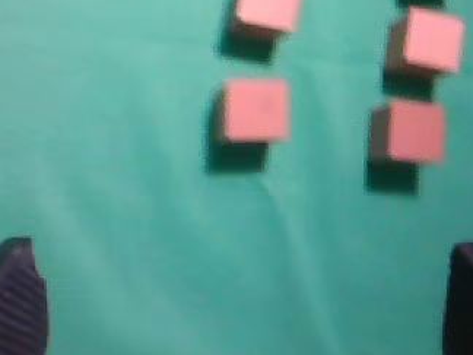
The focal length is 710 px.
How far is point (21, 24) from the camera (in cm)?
35.4
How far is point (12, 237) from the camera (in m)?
0.33
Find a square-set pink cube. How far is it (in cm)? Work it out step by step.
Location: (253, 116)
Edges: (219, 111), (289, 111)
Span in pixels = 289 - 219 = 70 px
Real span ≈ 3.4 cm
Depth = focal length · real span / span in pixels = 710 · 3.4 / 70 = 34.5 cm
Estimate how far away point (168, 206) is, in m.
0.35
